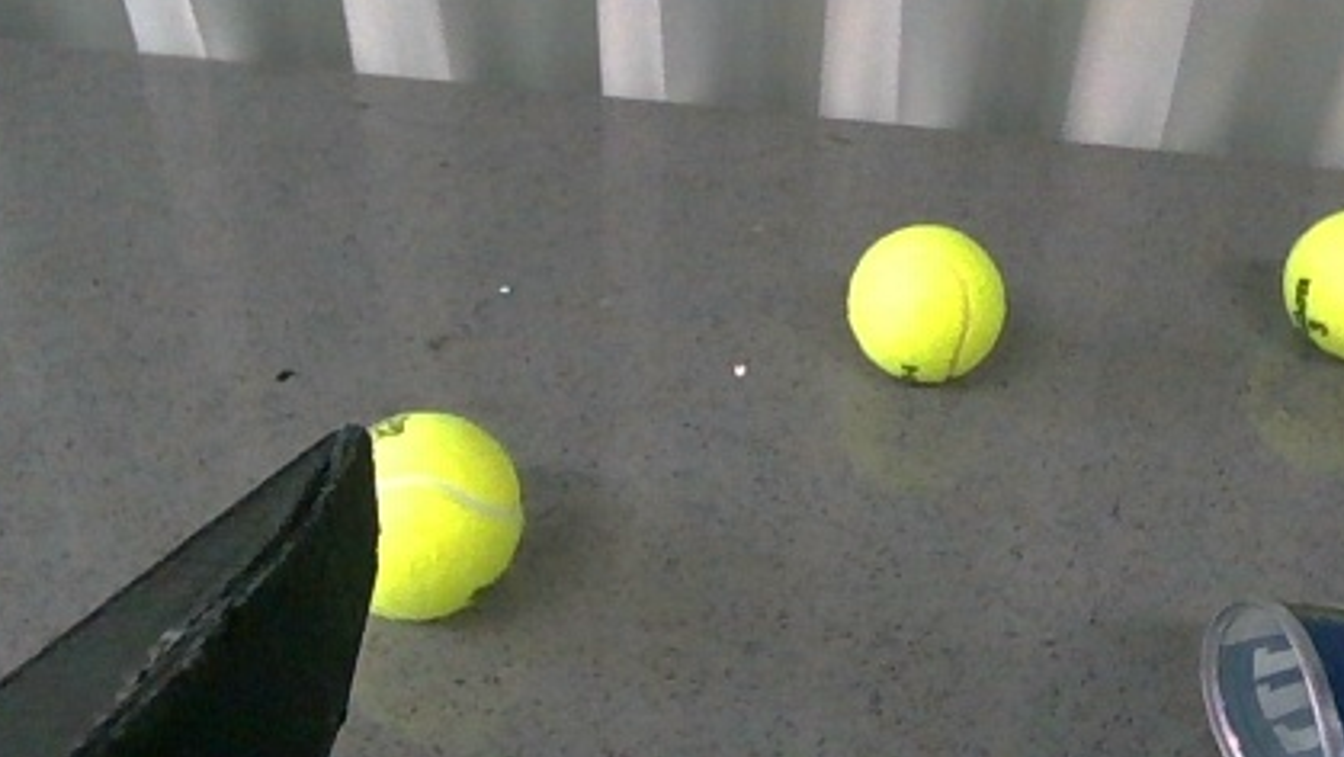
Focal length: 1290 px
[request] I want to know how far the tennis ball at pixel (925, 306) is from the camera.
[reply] 52.5 centimeters.
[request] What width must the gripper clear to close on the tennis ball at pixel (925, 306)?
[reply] 6.4 centimeters.
